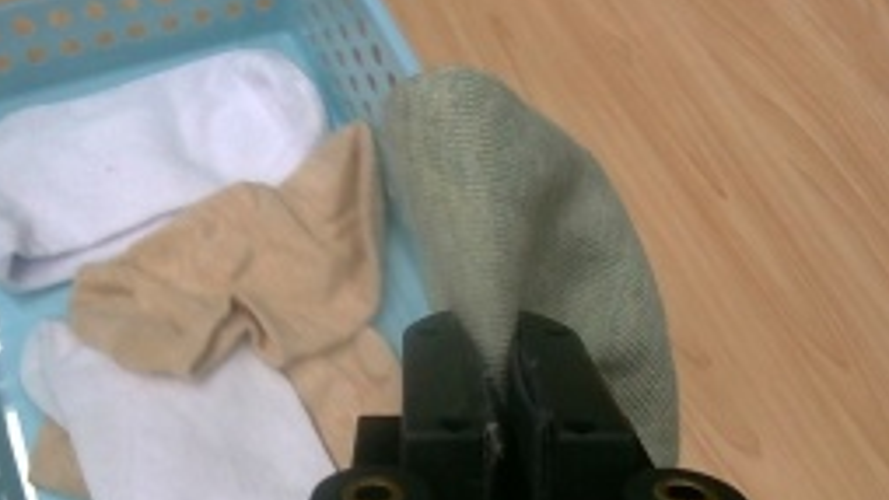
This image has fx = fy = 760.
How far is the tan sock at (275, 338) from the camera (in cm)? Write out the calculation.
Real size ~ 11.7 cm
Opposite edges: (207, 202), (333, 455)
Size in pixels = sqrt((333 - 207)**2 + (455 - 202)**2) = 283 px
Distance = focal length * real size / size in pixels = 760 * 11.7 / 283 = 31.4 cm
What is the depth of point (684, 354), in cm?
33.4
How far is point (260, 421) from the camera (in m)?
0.280
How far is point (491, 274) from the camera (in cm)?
9.1
